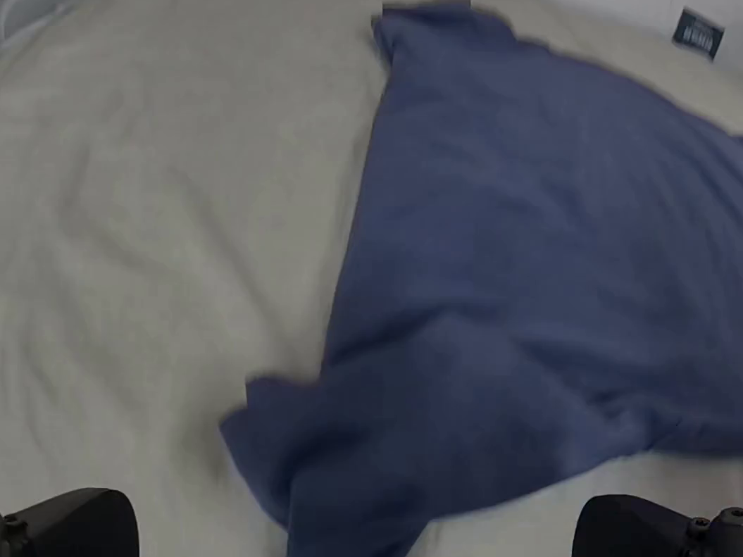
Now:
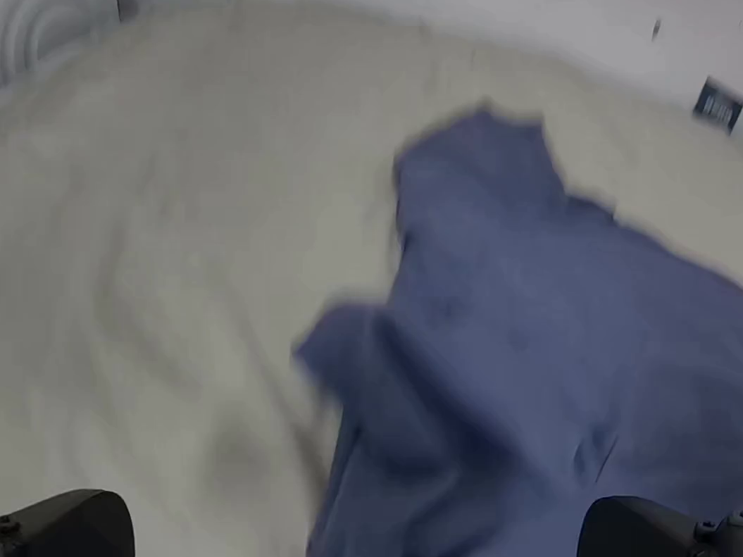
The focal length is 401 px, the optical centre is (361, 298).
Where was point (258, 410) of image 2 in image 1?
[238, 308]
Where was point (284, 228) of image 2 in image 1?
[258, 140]
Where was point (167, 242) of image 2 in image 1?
[140, 167]
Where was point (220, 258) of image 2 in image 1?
[195, 173]
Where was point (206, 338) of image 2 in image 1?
[183, 246]
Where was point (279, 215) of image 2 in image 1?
[253, 130]
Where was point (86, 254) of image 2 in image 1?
[61, 190]
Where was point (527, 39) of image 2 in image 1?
out of view
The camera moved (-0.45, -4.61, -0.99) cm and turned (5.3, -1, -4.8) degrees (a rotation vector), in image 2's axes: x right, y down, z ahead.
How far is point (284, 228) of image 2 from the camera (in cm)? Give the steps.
In image 1: (258, 140)
Lens distortion: too large to triangulate
Depth ≈ 31.5 cm
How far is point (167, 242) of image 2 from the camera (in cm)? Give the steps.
In image 1: (140, 167)
Lens distortion: too large to triangulate
Depth ≈ 29.4 cm
